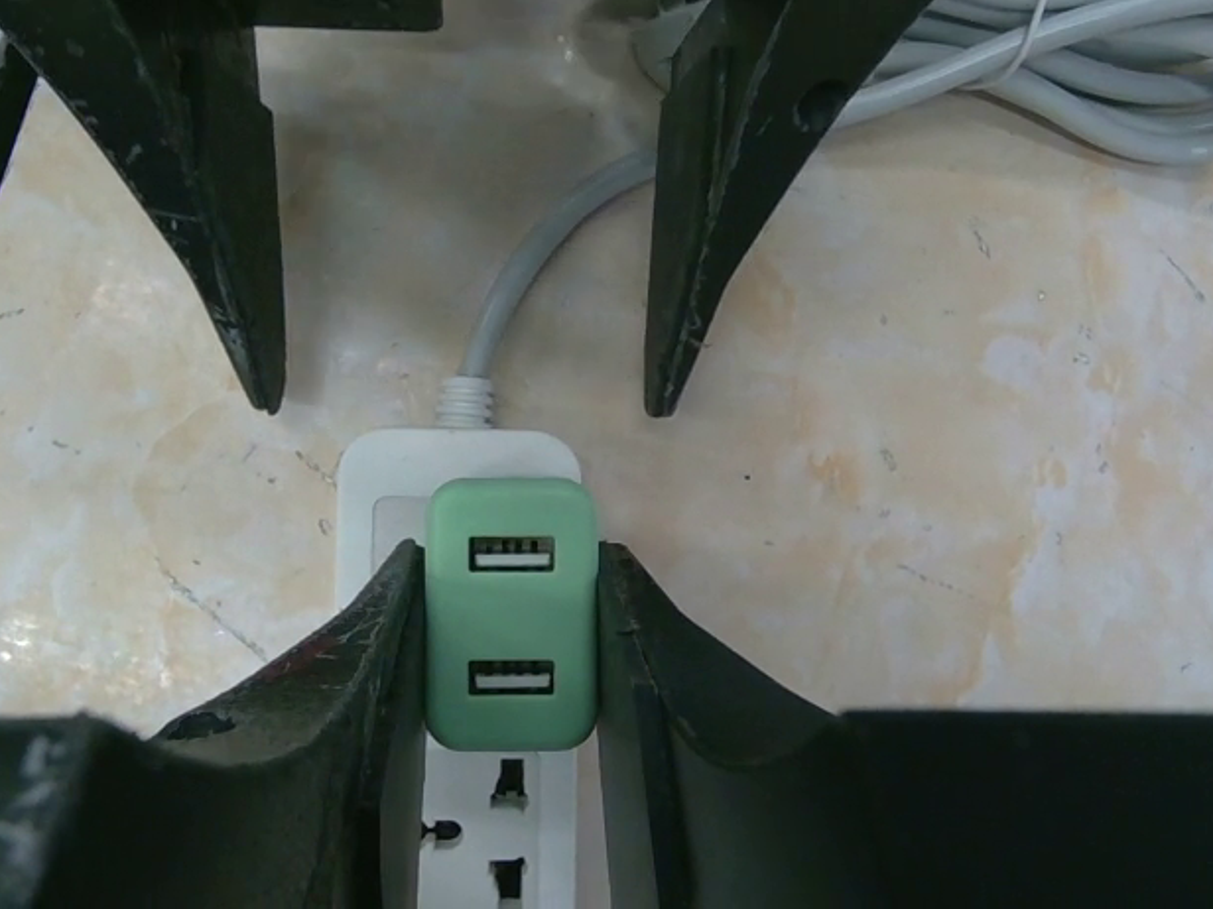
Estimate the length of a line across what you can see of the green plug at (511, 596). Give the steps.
Physical span ≈ 3.9 cm
Edge pixels: (511, 479), (511, 750)
Span in the image = 750 - 479 = 271 px
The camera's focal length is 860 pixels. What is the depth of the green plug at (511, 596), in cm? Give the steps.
Depth = focal length × physical span / span in the image = 860 × 3.9 / 271 = 12.4 cm
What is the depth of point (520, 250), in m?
0.202
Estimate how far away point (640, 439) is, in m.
0.205
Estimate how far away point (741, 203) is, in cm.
14.1
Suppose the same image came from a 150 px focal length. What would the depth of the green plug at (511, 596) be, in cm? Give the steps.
Depth = focal length × physical span / span in the image = 150 × 3.9 / 271 = 2.2 cm
